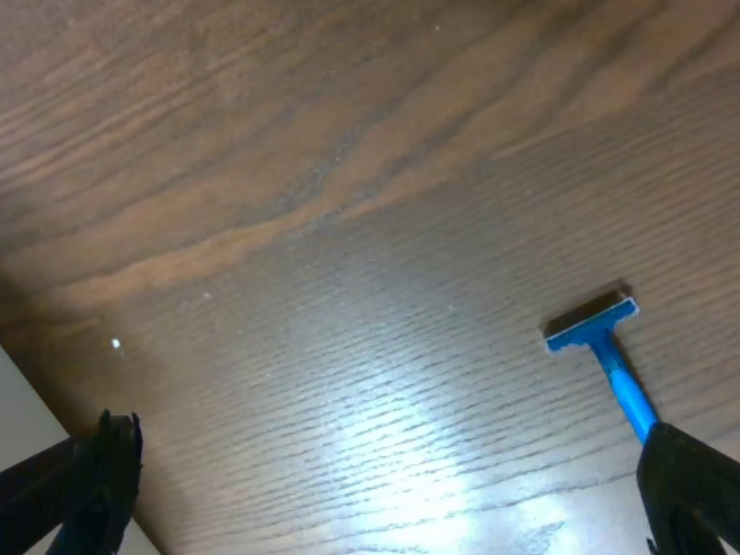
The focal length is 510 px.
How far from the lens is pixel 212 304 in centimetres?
26.0

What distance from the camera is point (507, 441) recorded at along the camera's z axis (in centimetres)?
24.9

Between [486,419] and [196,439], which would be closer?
[486,419]

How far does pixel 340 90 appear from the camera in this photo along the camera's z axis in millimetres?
227

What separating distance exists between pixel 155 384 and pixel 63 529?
0.203m

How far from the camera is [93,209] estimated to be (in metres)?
0.260

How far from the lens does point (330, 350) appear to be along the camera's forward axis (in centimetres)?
25.5

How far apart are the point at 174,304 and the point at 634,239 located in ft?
0.730

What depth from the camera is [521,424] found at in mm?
246

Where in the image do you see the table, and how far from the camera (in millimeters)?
(392,482), 264 millimeters

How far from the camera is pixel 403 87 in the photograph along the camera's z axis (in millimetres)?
222

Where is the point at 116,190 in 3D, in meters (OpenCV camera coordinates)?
(-0.125, -0.043, 0.255)

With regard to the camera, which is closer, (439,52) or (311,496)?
(439,52)

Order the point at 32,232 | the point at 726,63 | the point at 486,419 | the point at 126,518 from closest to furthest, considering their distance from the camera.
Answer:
the point at 126,518
the point at 726,63
the point at 486,419
the point at 32,232

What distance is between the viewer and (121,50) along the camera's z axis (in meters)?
0.240

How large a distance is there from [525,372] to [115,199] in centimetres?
21.9

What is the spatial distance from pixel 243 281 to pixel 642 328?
0.189 metres

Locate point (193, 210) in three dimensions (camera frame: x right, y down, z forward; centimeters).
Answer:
(-8.6, -3.2, 25.1)
